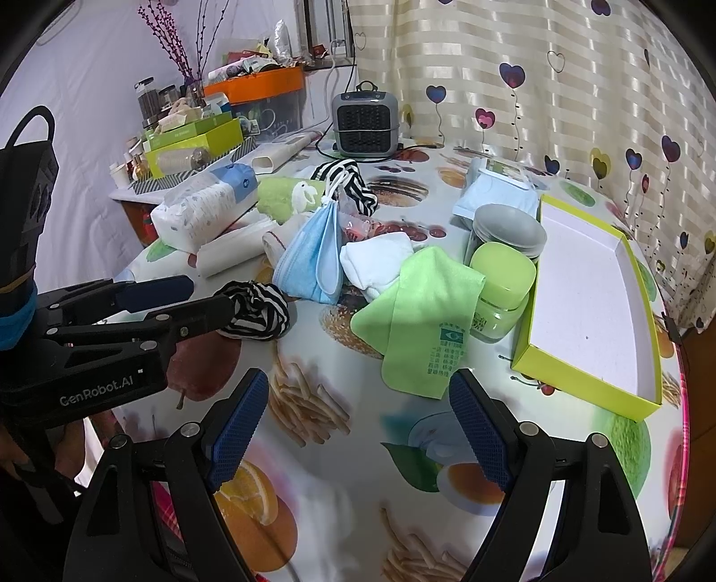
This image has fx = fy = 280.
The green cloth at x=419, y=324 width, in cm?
7.3 centimetres
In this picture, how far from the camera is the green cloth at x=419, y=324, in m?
0.198 metres
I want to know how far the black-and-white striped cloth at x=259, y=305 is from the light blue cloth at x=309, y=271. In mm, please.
47 millimetres
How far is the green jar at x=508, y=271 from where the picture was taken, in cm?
16.4 centimetres
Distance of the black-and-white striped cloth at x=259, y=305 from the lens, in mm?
202 millimetres
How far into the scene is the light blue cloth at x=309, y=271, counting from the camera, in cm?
21.5 centimetres
